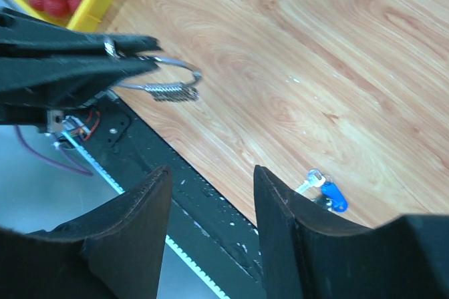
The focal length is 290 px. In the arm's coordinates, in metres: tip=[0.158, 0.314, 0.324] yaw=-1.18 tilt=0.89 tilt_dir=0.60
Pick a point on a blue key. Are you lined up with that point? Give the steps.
Blue key: at (330, 190)
Spot straight below the gripper: (261, 146)
Offset right in the picture ≈ 0.101 m
Offset up in the picture ≈ -0.063 m
Picture right, in the arm's axes = (cos(yaw), sin(yaw)) = (cos(-1.18), sin(-1.18)) = (0.381, -0.925)
Picture up, in the arm's axes = (-sin(yaw), cos(yaw)) = (0.925, 0.381)
Move = offset right × picture right + offset up × picture up = 0.101 × (0.381, -0.925) + (-0.063) × (0.925, 0.381) = (-0.020, -0.117) m
Target = tip + move = (0.158, 0.314) + (-0.020, -0.117) = (0.138, 0.197) m
Length of the move = √((-0.020)² + (-0.117)²) = 0.119 m
Lined up (within 0.02 m)? 0.119 ≥ 0.02, so no
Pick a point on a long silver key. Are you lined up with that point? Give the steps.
Long silver key: at (314, 181)
Spot straight below the gripper: (261, 146)
Offset right in the picture ≈ 0.079 m
Offset up in the picture ≈ -0.052 m
Picture right, in the arm's axes = (cos(yaw), sin(yaw)) = (cos(-1.18), sin(-1.18)) = (0.381, -0.925)
Picture up, in the arm's axes = (-sin(yaw), cos(yaw)) = (0.925, 0.381)
Move = offset right × picture right + offset up × picture up = 0.079 × (0.381, -0.925) + (-0.052) × (0.925, 0.381) = (-0.018, -0.093) m
Target = tip + move = (0.158, 0.314) + (-0.018, -0.093) = (0.140, 0.221) m
Length of the move = √((-0.018)² + (-0.093)²) = 0.095 m
Lined up (within 0.02 m)? 0.095 ≥ 0.02, so no
